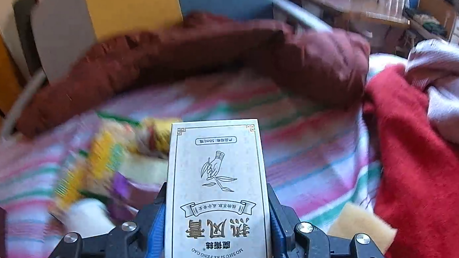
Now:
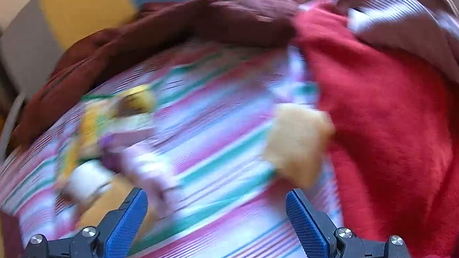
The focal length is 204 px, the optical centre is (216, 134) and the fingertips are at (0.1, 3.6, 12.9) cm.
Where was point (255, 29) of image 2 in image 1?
[326, 84]
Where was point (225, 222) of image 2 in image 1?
out of view
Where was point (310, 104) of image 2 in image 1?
[372, 200]
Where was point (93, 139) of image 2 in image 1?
[104, 173]
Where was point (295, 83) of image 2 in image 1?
[361, 168]
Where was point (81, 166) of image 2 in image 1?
[84, 202]
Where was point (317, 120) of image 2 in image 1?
[380, 230]
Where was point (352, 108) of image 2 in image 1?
[414, 217]
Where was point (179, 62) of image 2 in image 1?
[225, 97]
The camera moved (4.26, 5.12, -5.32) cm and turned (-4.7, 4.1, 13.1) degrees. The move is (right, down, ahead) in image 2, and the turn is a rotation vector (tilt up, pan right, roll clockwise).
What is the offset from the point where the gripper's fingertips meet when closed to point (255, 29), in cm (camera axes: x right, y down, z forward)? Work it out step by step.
Match in image 1: (326, 84)
Lens distortion: too large to triangulate
Depth ≈ 27.7 cm
Right of the camera ≈ 6.0 cm
Down from the camera ≈ -15.9 cm
Offset = (right, down, depth) − fingertips = (6.0, -15.9, 27.7) − (0.1, 3.6, 12.9) = (5.9, -19.5, 14.8) cm
Between the fingers? no
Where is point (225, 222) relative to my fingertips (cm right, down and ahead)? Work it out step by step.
Match in image 1: out of view, so can't triangulate
Depth ≈ 18.7 cm
Right of the camera ≈ 0.9 cm
Down from the camera ≈ 8.6 cm
Offset = (right, down, depth) − fingertips = (0.9, 8.6, 18.7) − (0.1, 3.6, 12.9) = (0.8, 5.0, 5.8) cm
Between the fingers? no
